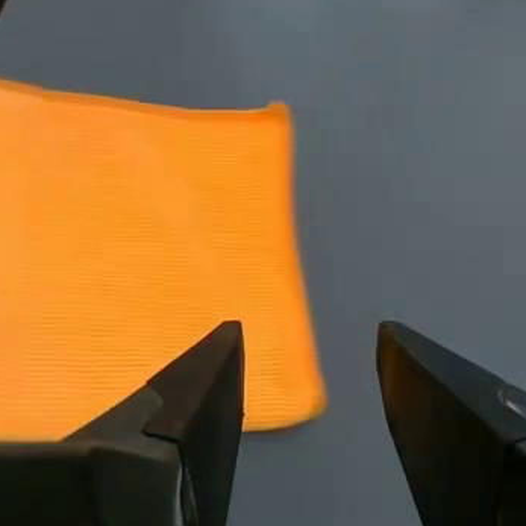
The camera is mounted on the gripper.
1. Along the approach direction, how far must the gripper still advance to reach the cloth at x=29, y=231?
9.1 cm
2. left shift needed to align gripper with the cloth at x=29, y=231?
yep
